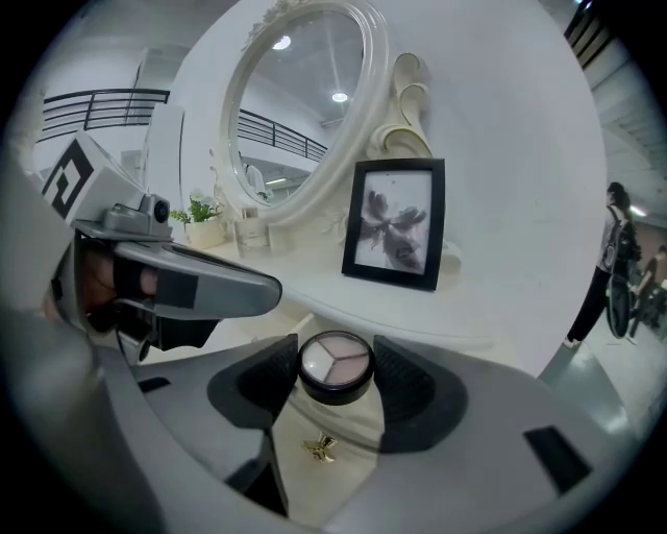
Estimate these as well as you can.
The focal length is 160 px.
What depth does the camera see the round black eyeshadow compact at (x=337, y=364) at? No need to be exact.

About 0.08 m.

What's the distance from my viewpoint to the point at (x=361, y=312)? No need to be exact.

I'd say 0.14 m.

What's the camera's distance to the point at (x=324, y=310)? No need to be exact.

It's about 0.15 m away.

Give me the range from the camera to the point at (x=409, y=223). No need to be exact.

That's 0.17 m.

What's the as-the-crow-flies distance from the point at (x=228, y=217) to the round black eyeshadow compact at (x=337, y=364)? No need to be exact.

0.53 m or so.

